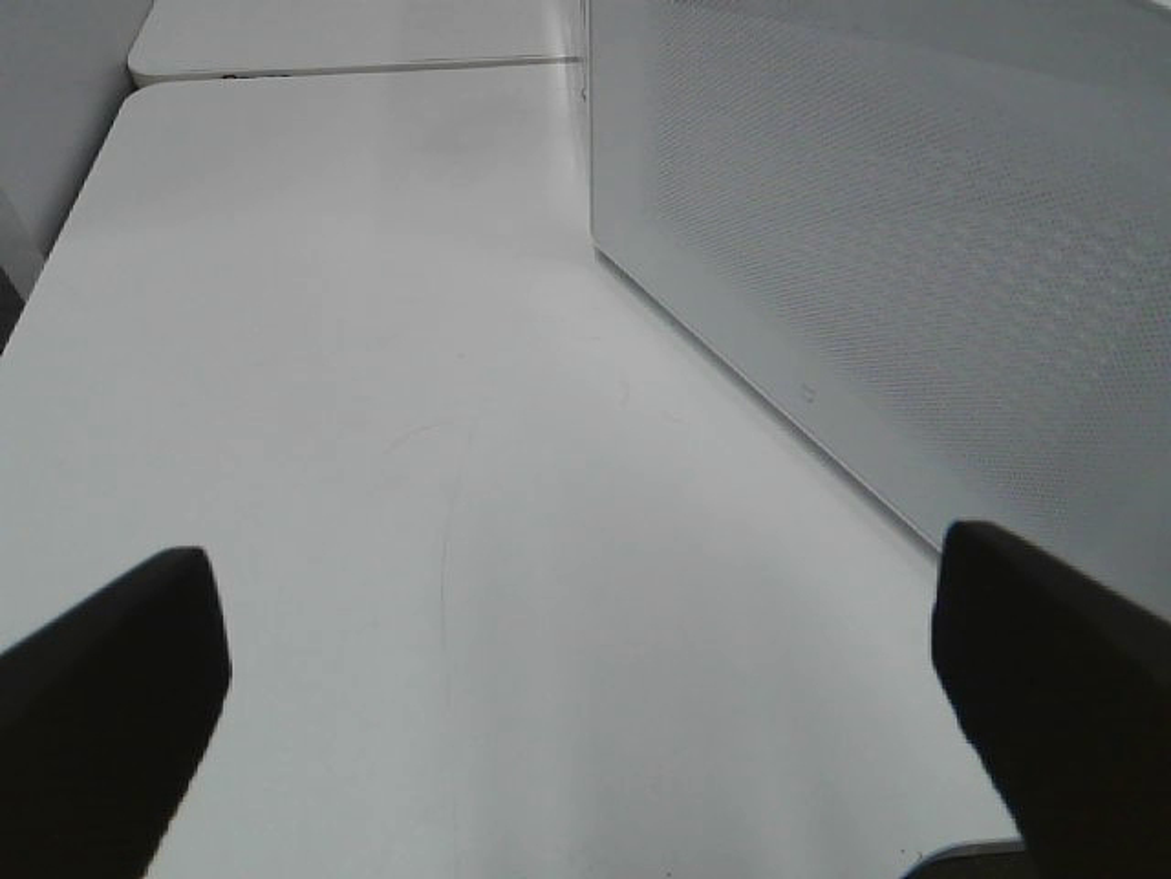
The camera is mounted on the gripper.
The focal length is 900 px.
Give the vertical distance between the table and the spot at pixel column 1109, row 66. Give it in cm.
It's 22.6 cm up.
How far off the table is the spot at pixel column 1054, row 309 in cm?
Its height is 15.1 cm.
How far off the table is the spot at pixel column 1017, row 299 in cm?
It's 14.6 cm up.
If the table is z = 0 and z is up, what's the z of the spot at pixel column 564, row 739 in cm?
Its height is 0.0 cm.
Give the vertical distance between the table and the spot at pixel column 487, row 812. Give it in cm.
Its height is 0.0 cm.
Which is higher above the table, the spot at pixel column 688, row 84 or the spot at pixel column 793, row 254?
It's the spot at pixel column 688, row 84.
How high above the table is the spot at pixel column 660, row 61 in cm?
It's 14.4 cm up.
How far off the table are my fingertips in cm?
I'd estimate 24.5 cm.
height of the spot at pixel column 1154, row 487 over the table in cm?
Its height is 11.6 cm.
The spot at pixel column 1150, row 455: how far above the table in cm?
It's 12.6 cm up.
